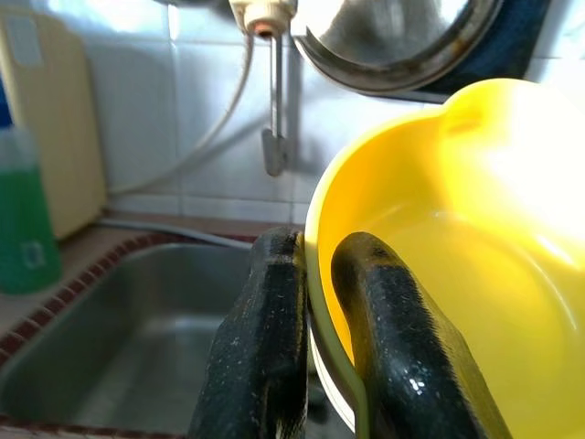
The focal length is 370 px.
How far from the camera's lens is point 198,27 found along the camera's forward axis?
525 mm

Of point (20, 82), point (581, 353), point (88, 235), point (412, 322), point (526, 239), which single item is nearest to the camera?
point (412, 322)

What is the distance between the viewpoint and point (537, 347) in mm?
133

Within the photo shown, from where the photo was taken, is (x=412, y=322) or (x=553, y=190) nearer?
(x=412, y=322)

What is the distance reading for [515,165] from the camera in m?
0.148

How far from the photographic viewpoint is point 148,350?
0.523 m

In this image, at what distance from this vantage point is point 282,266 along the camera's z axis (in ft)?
0.245

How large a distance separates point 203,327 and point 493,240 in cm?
50.1

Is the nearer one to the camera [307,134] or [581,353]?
[581,353]

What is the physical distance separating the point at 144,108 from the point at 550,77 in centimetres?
59.6

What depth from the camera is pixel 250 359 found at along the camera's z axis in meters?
0.057

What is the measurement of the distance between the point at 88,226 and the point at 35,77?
222 millimetres

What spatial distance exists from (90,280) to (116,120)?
0.865 feet

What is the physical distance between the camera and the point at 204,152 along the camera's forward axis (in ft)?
1.908

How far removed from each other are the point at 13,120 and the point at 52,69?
0.117 meters

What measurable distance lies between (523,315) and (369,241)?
0.299 ft

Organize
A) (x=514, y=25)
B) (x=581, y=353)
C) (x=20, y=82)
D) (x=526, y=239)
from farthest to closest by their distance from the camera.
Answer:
(x=514, y=25) > (x=20, y=82) > (x=526, y=239) > (x=581, y=353)

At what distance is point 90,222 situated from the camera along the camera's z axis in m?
0.560

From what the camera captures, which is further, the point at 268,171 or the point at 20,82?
the point at 268,171

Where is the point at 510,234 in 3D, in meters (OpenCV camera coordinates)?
(0.091, 0.007, 0.153)

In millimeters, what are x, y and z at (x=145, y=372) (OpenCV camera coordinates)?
(-201, 211, 496)

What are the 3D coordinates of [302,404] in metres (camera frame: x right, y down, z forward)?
(0.001, 0.031, 0.061)

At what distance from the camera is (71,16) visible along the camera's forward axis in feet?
1.731
